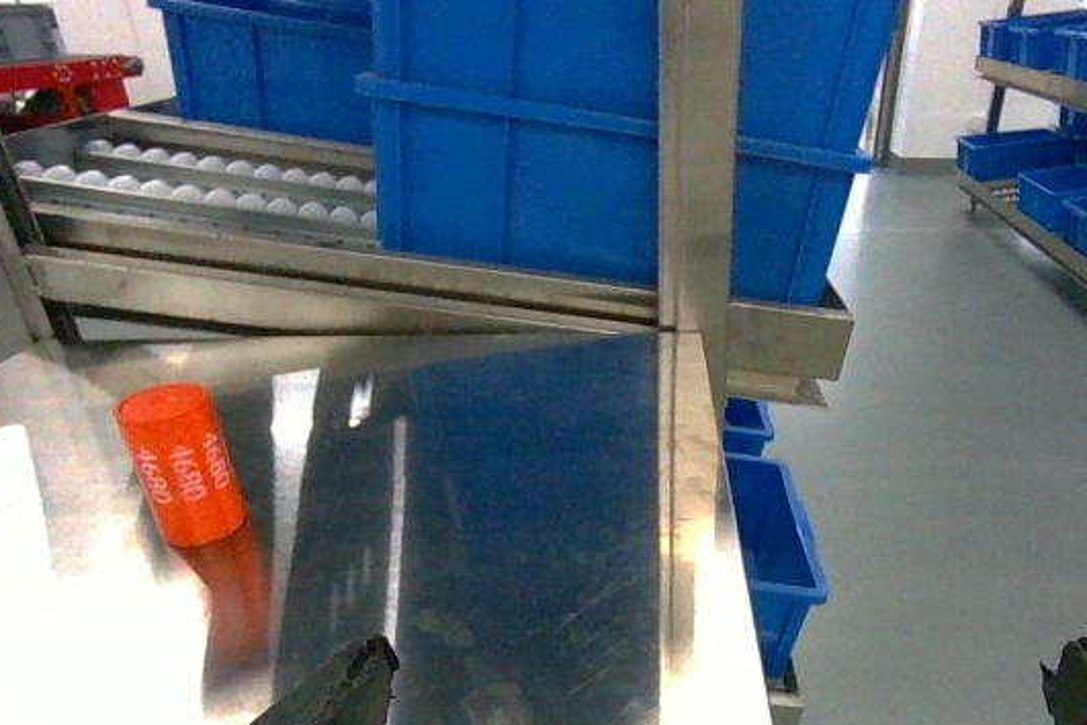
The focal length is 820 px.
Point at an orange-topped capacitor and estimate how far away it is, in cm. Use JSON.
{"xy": [170, 429], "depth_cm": 43.2}
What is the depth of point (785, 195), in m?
0.77
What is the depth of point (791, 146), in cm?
74.4
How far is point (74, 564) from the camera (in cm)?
45.3
